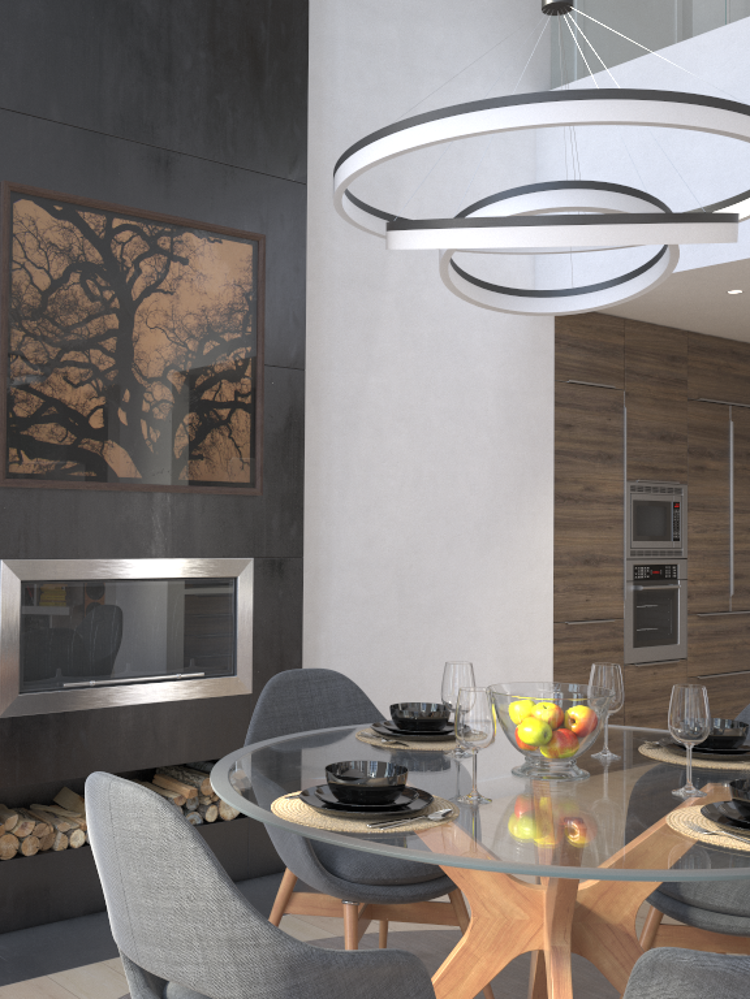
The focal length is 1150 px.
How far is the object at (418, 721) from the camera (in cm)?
300.4
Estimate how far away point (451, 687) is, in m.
2.712
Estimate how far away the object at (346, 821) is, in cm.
221.3
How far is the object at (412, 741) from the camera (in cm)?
299.6
